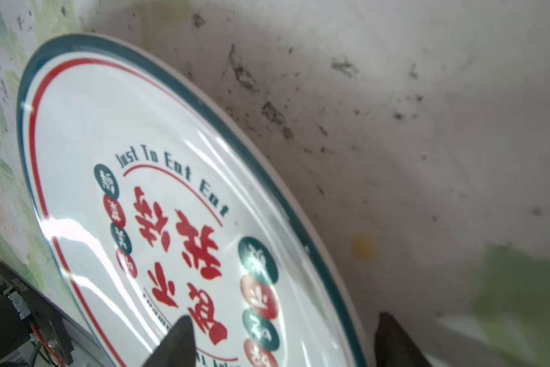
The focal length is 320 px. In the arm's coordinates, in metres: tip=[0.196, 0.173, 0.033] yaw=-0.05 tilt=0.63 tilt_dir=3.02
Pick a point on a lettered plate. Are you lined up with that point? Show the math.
Lettered plate: at (175, 226)
Where the gripper would land if lowered vertically: (303, 302)
Gap right in the picture ~ -0.064 m
Gap up in the picture ~ -0.001 m
Picture right, in the arm's axes = (cos(yaw), sin(yaw)) = (cos(-0.05), sin(-0.05)) = (0.999, -0.050)
Picture up, in the arm's axes = (-sin(yaw), cos(yaw)) = (0.050, 0.999)
Move = gap right * picture right + gap up * picture up = -0.064 * (0.999, -0.050) + (-0.001) * (0.050, 0.999) = (-0.064, 0.002) m
Goal = tip + move = (0.196, 0.173) + (-0.064, 0.002) = (0.132, 0.175) m
Length of the move = sqrt((-0.064)**2 + 0.002**2) = 0.064 m
Lined up (within 0.02 m)? 0.064 >= 0.02, so no
